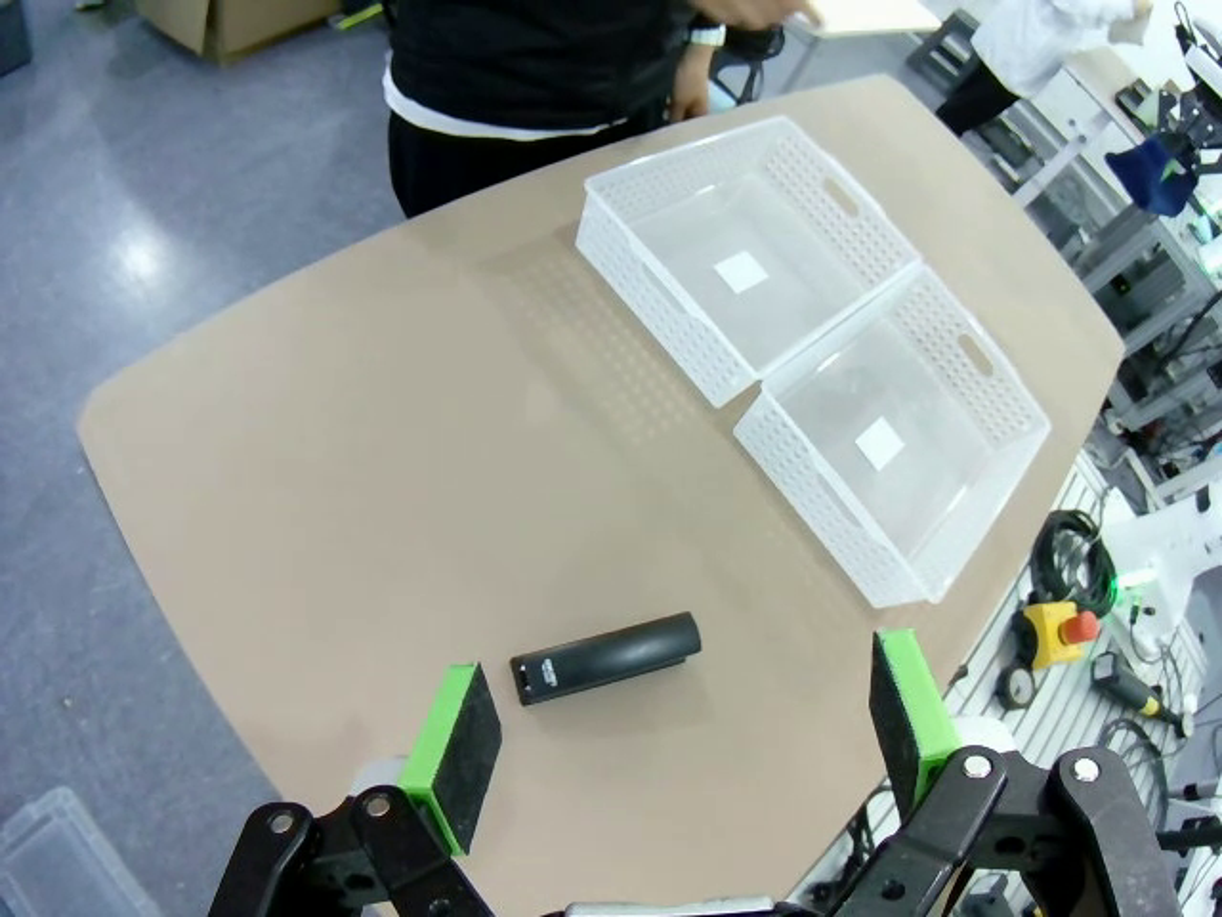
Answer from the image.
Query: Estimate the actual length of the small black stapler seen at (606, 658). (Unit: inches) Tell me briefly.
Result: Along its longest axis, the small black stapler seen at (606, 658) measures 4.7 inches.
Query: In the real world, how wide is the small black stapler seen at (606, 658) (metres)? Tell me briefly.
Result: The small black stapler seen at (606, 658) is approximately 0.031 metres in width.
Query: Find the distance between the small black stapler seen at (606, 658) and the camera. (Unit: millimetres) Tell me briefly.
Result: The range from the camera to the small black stapler seen at (606, 658) is 416 millimetres.
